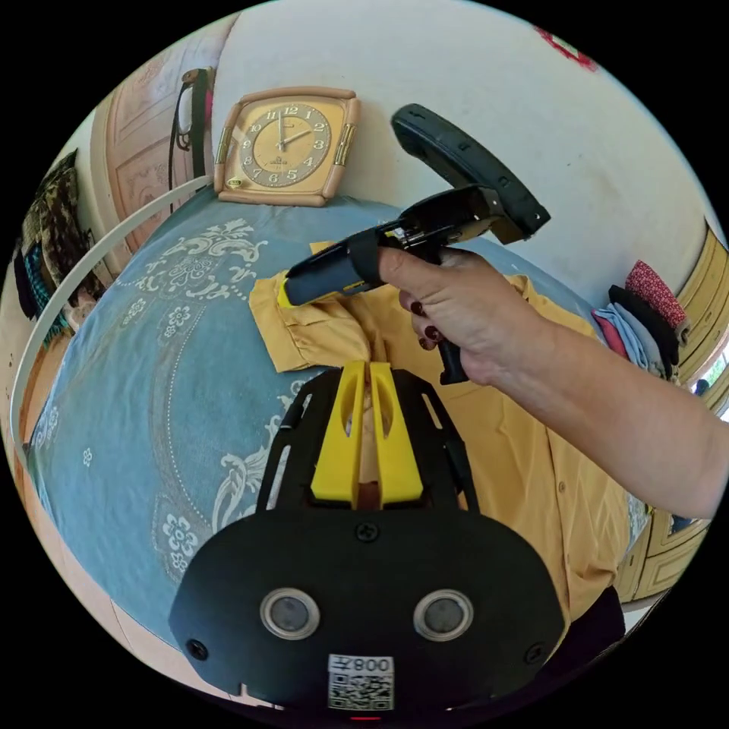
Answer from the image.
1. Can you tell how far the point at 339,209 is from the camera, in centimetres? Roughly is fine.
49 cm from the camera.
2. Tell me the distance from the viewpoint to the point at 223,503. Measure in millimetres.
About 151 mm from the camera.
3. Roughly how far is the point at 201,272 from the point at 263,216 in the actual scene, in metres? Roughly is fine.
Roughly 0.25 m.
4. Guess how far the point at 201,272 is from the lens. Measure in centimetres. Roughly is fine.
I'd estimate 29 cm.
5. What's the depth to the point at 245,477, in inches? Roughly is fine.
Around 7 in.
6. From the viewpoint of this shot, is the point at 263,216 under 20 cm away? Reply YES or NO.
NO
